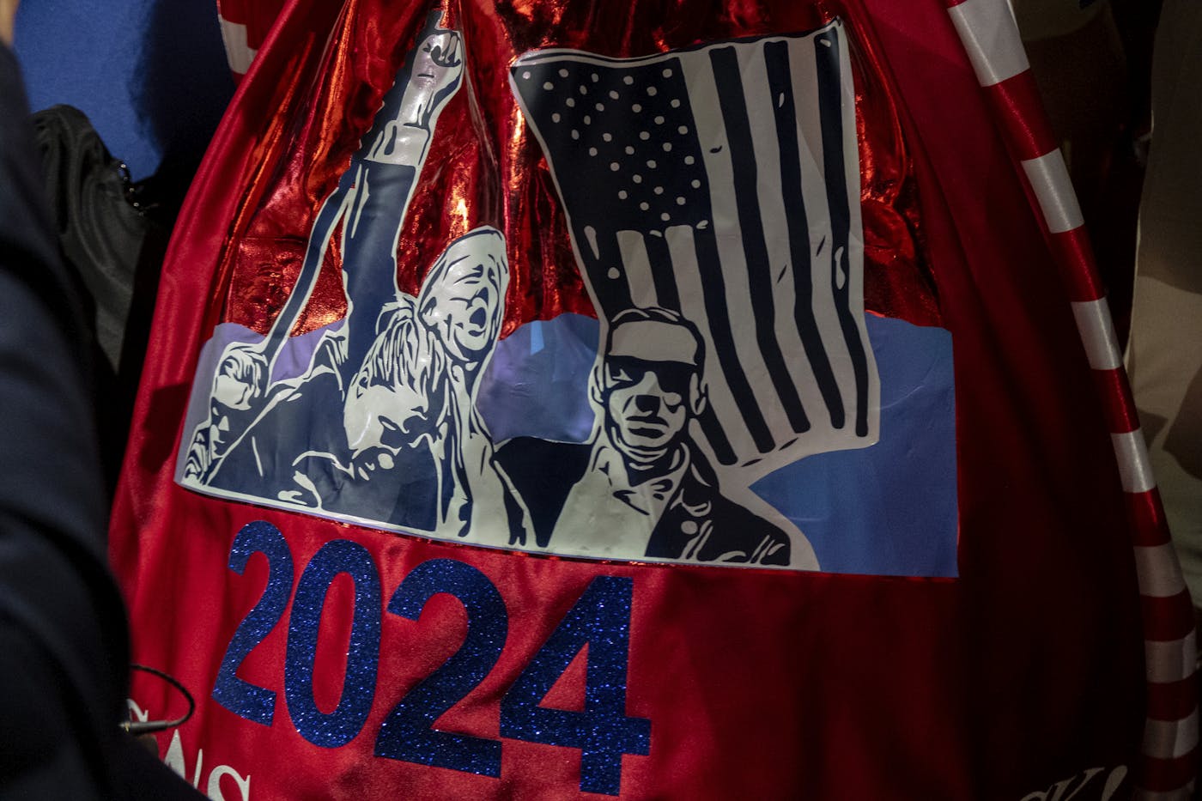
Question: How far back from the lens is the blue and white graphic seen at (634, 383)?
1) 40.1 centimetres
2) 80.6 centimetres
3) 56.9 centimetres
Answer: 2)

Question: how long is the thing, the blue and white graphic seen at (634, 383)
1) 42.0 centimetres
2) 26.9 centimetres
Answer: 1)

